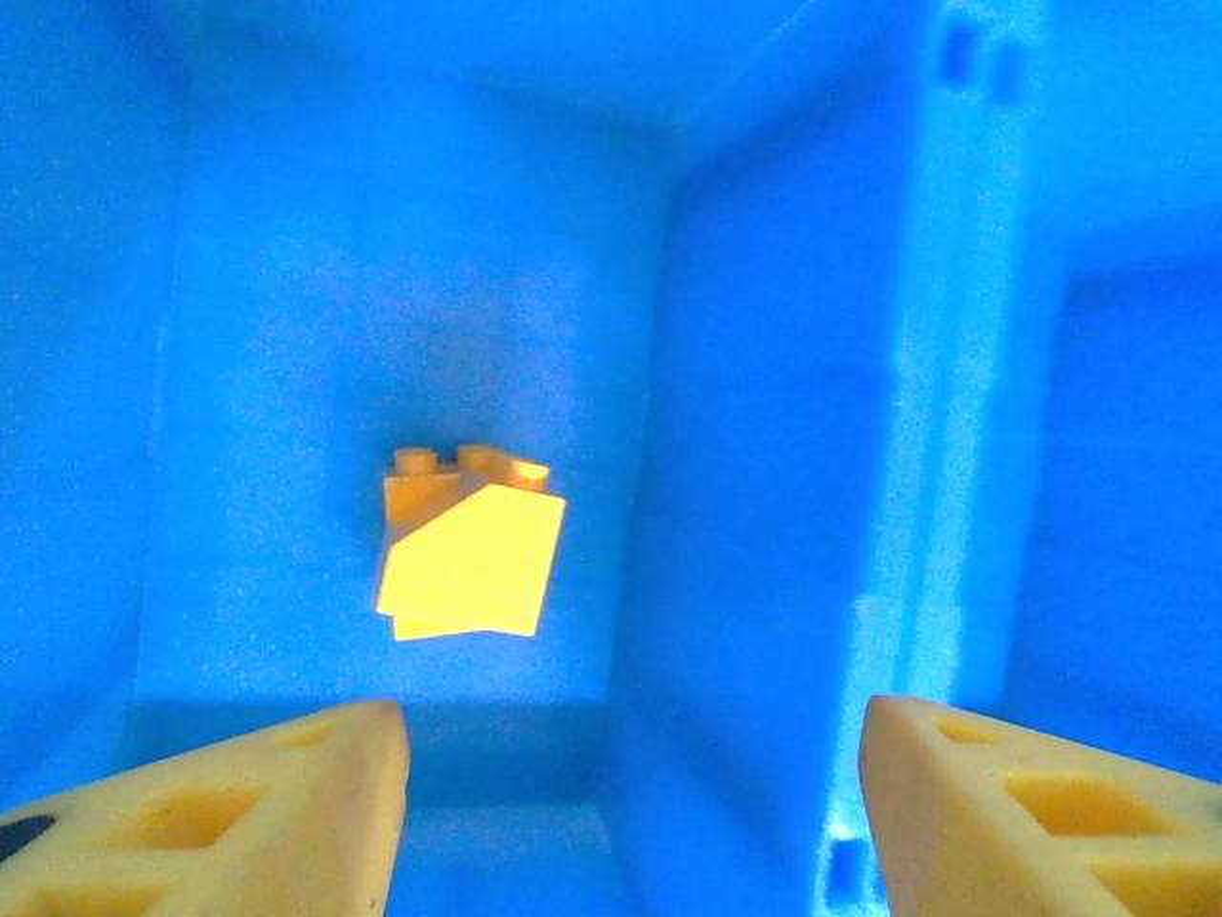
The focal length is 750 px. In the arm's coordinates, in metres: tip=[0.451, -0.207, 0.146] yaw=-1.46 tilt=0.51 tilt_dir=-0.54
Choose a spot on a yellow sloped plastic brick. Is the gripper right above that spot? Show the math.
Yellow sloped plastic brick: pixel (470, 554)
Going straight down, the gripper lands at: (530, 618)
Offset right in the picture ≈ -0.011 m
Offset up in the picture ≈ 0.014 m
Picture right, in the arm's axes = (cos(yaw), sin(yaw)) = (cos(-1.46), sin(-1.46)) = (0.111, -0.994)
Picture up, in the arm's axes = (-sin(yaw), cos(yaw)) = (0.994, 0.111)
Move = offset right * picture right + offset up * picture up = -0.011 * (0.111, -0.994) + 0.014 * (0.994, 0.111) = (0.013, 0.012) m
Goal = tip + move = (0.451, -0.207) + (0.013, 0.012) = (0.464, -0.195) m
Distance to move = sqrt(0.013^2 + 0.012^2) = 0.018 m
Lined up (within 0.02 m)? 0.018 < 0.02, so yes
